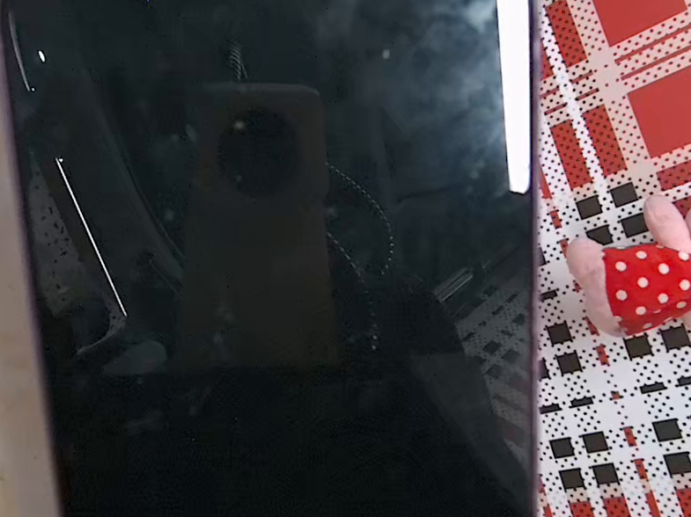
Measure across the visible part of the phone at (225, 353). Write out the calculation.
Real size ≈ 7.2 cm
Opposite edges: (41, 356), (532, 349)
Size in pixels = √((532 - 41)² + (356 - 349)²) = 491 px
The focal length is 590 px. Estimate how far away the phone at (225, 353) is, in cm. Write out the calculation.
Depth = focal length · real size / size in pixels = 590 · 7.2 / 491 = 8.7 cm
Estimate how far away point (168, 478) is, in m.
0.09
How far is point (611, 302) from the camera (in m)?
0.50
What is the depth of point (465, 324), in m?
0.09
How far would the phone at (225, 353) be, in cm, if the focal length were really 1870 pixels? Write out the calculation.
Depth = focal length · real size / size in pixels = 1870 · 7.2 / 491 = 27.4 cm
